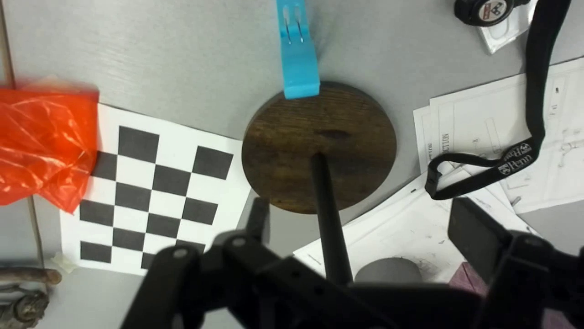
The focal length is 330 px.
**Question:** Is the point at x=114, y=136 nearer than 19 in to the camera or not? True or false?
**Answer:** True.

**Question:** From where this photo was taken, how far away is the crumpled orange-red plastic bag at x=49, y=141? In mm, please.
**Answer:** 337 mm.

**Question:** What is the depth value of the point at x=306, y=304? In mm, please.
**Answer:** 81 mm.

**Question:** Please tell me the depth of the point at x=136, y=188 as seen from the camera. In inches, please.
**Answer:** 15.7 in.

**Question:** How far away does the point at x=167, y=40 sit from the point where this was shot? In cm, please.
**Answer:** 29.9 cm.

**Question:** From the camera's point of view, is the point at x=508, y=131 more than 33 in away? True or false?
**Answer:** False.

